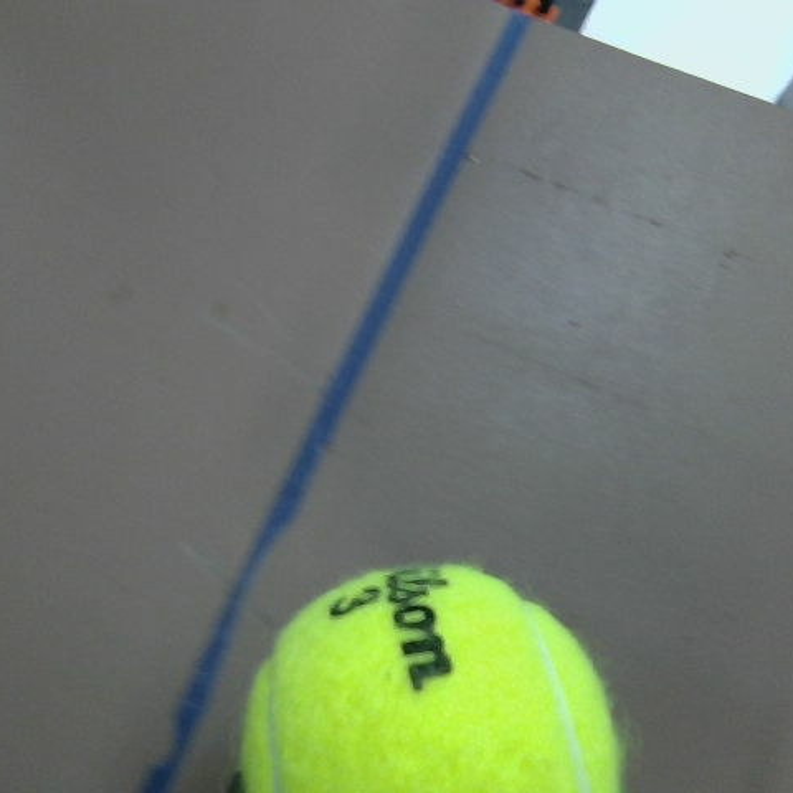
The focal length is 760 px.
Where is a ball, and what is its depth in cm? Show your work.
Position in the image: (417, 678)
Endpoints: (256, 679), (598, 679)
Span in the image = 598 - 256 = 342 px
Physical span ≈ 6.6 cm
Depth = focal length · physical span / span in the image = 760 · 6.6 / 342 = 14.7 cm
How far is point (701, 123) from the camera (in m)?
0.335
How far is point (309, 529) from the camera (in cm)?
29.2
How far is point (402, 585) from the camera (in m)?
0.152
